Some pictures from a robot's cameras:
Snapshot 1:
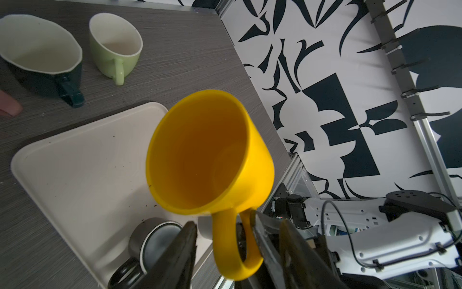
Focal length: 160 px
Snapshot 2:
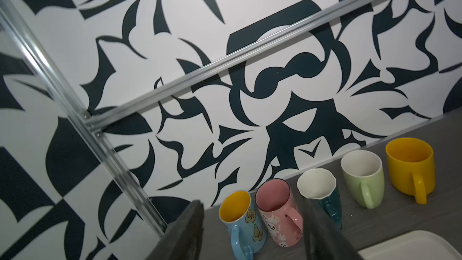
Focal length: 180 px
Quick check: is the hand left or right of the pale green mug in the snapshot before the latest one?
right

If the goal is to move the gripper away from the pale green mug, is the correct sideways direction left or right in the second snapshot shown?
left

